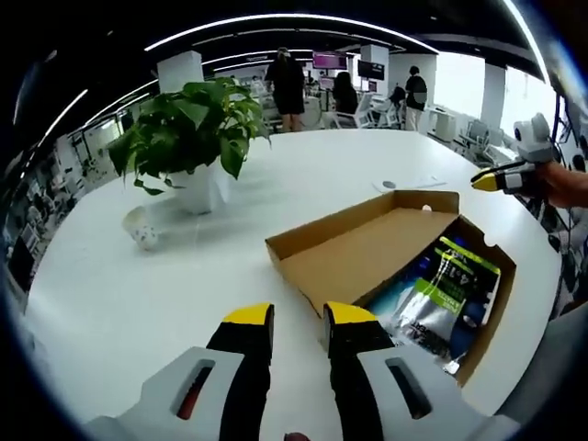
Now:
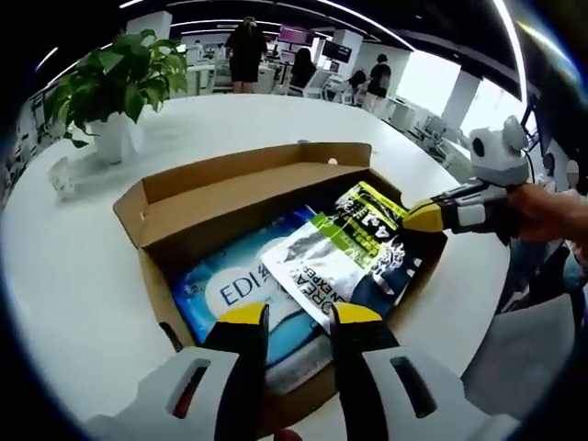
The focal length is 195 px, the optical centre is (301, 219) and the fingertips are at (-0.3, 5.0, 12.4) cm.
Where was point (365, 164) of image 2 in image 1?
[455, 210]
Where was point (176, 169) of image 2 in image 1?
[300, 229]
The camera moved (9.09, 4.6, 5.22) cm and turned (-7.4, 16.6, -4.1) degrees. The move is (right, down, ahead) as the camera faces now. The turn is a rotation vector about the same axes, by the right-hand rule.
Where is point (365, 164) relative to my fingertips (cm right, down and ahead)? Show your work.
In image 1: (455, 210)
Lens distortion: too large to triangulate
Estimated depth ≈ 27.2 cm
Right of the camera ≈ 9.6 cm
Down from the camera ≈ -8.2 cm
From the fingertips = (right, down, depth) − fingertips = (9.6, -8.2, 27.2) − (-0.3, 5.0, 12.4) = (9.9, -13.2, 14.8) cm
Between the fingers? no
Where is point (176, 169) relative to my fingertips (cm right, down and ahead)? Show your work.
In image 1: (300, 229)
Lens distortion: too large to triangulate
Estimated depth ≈ 23.1 cm
Right of the camera ≈ -17.8 cm
Down from the camera ≈ -7.2 cm
From the fingertips = (right, down, depth) − fingertips = (-17.8, -7.2, 23.1) − (-0.3, 5.0, 12.4) = (-17.5, -12.2, 10.7) cm
Between the fingers? no
